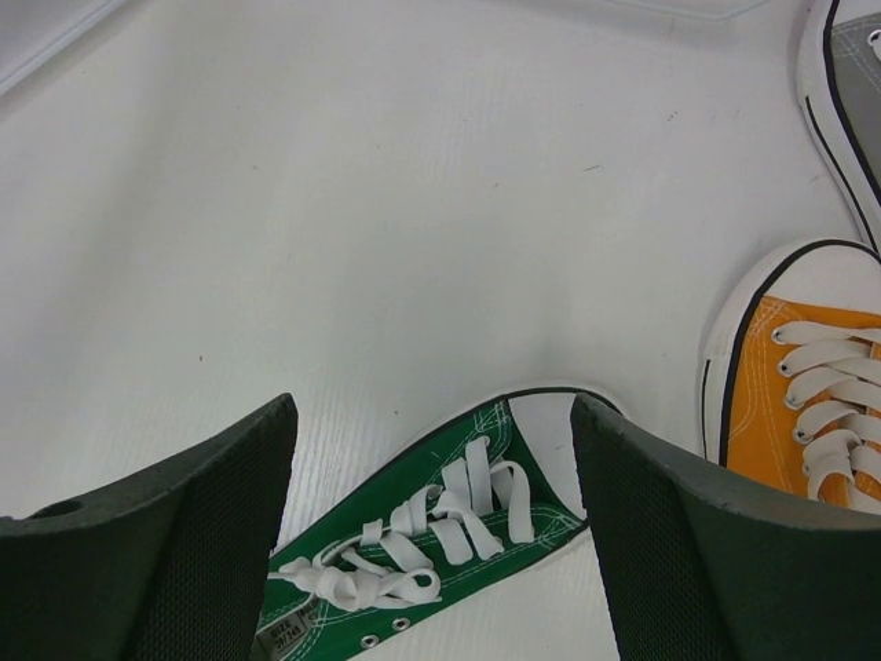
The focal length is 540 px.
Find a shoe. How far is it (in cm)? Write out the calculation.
Location: (380, 563)
Edges: (386, 464), (455, 602)
Size in pixels = √((455 - 386)² + (602 - 464)²) = 154 px
Physical size ≈ 7.7 cm
Depth = focal length × physical size / size in pixels = 540 × 7.7 / 154 = 27.0 cm
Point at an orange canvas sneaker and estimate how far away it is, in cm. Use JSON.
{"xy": [790, 386], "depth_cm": 26.3}
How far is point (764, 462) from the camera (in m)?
0.261
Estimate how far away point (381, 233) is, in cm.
35.3
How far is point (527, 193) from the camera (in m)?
0.348
